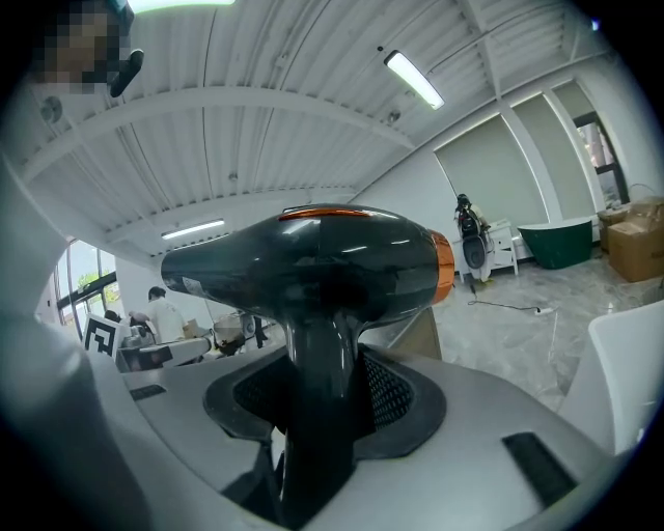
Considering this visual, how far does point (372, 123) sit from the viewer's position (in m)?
1.732

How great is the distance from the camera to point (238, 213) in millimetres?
3026

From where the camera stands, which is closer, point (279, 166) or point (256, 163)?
point (256, 163)

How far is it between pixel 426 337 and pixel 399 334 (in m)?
0.262

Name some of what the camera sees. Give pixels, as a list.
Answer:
- hair dryer (311, 259)

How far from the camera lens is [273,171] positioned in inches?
89.58

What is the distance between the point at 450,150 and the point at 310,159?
2.669 metres

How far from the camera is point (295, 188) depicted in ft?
10.029

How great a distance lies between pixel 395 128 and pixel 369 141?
20.00 inches

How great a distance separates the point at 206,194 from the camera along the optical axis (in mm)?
2056

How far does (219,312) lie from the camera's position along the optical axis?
3.760 metres

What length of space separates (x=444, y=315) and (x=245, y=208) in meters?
3.977

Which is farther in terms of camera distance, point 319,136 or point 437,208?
point 437,208

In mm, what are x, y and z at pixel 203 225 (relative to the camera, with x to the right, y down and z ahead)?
(-2224, -730, 2293)

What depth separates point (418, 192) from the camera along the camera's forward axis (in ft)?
9.653

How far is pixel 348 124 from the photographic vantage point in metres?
1.768

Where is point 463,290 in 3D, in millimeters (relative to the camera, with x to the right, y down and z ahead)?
(2074, 375, 1995)

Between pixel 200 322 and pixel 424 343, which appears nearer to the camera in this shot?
pixel 424 343
